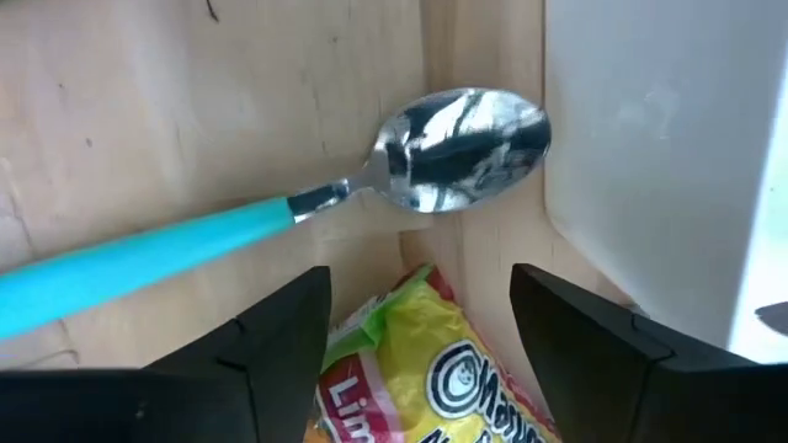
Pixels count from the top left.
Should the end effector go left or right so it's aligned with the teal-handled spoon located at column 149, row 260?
left
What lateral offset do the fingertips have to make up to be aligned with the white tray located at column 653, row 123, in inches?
1.9 to the right
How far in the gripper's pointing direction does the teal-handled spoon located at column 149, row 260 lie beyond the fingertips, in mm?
13
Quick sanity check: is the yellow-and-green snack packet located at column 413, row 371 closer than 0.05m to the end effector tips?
yes
